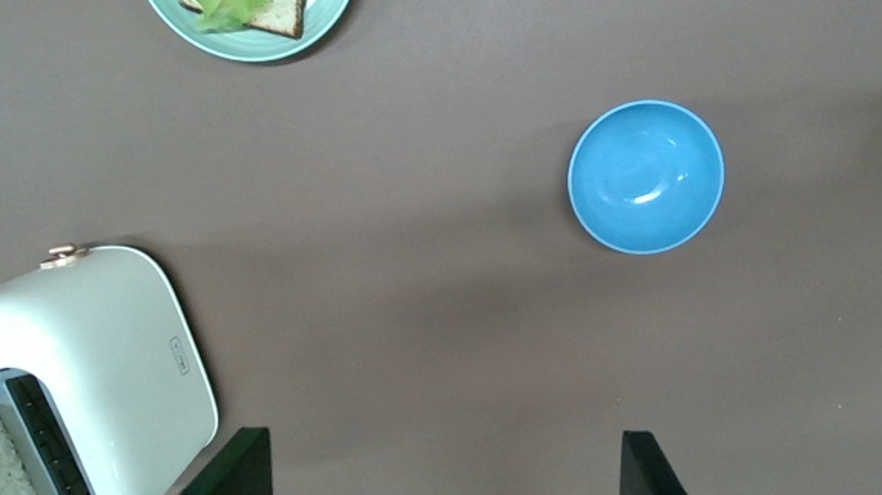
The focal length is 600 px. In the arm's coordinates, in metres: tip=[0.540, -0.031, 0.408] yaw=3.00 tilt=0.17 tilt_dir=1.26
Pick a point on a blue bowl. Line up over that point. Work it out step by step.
Blue bowl: at (646, 166)
Where the gripper would land: (487, 175)
Offset right in the picture ≈ 0.146 m
Offset up in the picture ≈ 0.009 m
Picture right, in the arm's axes = (cos(yaw), sin(yaw)) = (cos(3.00), sin(3.00)) = (-0.990, 0.141)
Picture up, in the arm's axes = (-sin(yaw), cos(yaw)) = (-0.141, -0.990)
Move = offset right × picture right + offset up × picture up = 0.146 × (-0.990, 0.141) + 0.009 × (-0.141, -0.990) = (-0.146, 0.012) m
Target = tip + move = (0.540, -0.031) + (-0.146, 0.012) = (0.394, -0.019) m
Distance to move = √((-0.146)² + 0.012²) = 0.146 m
Lined up already (within 0.02 m)? 0.146 ≥ 0.02, so no
